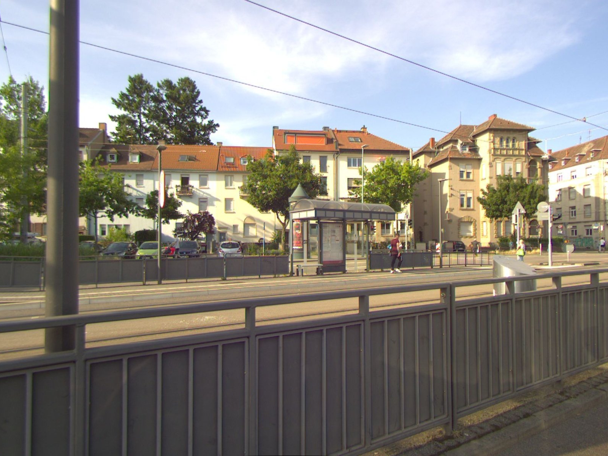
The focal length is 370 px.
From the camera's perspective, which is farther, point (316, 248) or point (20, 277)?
point (316, 248)

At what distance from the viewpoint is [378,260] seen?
18151 millimetres

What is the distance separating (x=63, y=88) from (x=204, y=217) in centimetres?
4367

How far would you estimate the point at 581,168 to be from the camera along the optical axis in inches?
2646

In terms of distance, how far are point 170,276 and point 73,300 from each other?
13.6ft

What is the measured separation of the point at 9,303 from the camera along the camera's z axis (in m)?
8.16

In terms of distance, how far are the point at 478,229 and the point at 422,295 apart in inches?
1856

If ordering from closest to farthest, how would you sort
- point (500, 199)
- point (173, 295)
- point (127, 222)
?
point (173, 295) < point (500, 199) < point (127, 222)

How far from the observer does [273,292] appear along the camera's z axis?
10.9 m

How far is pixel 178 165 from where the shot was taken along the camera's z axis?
46588 mm

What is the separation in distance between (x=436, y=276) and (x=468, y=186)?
41.9 metres

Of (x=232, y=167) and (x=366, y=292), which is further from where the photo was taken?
(x=232, y=167)

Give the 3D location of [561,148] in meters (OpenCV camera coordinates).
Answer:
(51.62, -15.43, 77.32)

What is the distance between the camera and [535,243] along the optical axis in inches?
1562

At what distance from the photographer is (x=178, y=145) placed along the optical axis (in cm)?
5082

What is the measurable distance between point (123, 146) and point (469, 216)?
4811 cm

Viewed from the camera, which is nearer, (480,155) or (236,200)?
(236,200)

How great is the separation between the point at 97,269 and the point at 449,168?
49.5m

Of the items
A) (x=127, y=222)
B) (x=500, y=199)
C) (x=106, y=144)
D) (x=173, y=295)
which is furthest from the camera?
(x=106, y=144)

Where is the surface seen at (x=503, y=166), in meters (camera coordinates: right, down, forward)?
(26.77, -7.97, 51.40)

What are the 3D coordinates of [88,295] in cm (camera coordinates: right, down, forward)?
(-534, 160, 906)

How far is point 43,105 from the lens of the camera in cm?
130

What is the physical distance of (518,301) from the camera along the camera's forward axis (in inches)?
284
